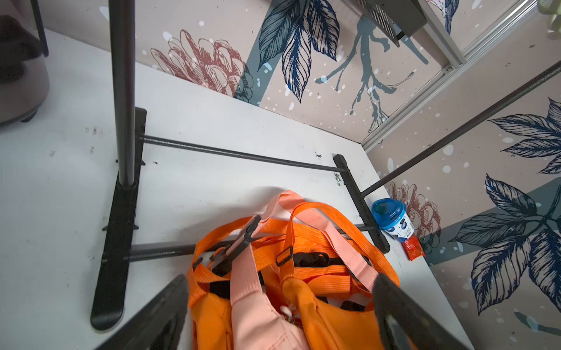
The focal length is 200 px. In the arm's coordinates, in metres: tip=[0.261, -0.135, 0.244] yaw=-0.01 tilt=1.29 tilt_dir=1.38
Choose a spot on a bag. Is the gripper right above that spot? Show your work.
Bag: at (326, 327)
Going straight down, the gripper lands at: (192, 329)
Offset right in the image ≈ 0.137 m
Offset up in the image ≈ 0.005 m
Image right, in the arm's axes = (cos(yaw), sin(yaw)) = (cos(-0.01), sin(-0.01)) = (1.000, -0.010)
Image up, in the arm's axes = (-sin(yaw), cos(yaw)) = (0.010, 1.000)
Move = offset right × image right + offset up × image up = 0.137 × (1.000, -0.010) + 0.005 × (0.010, 1.000) = (0.137, 0.004) m
Goal = tip + move = (0.261, -0.135) + (0.137, 0.004) = (0.398, -0.131) m
Distance to move = √(0.137² + 0.004²) = 0.137 m
Lined up (within 0.02 m)? 0.137 ≥ 0.02, so no
